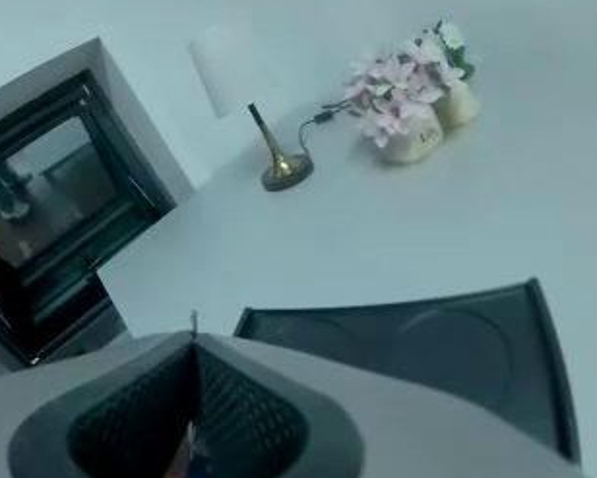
The depth of the spot at (47, 53) is 0.496 meters.
Along the camera's viewing axis, the spot at (161, 109) is 0.789 meters out.
The estimated depth of the spot at (309, 204) from the camera is 0.564 meters.
The depth at the spot at (421, 333) is 0.217 meters.
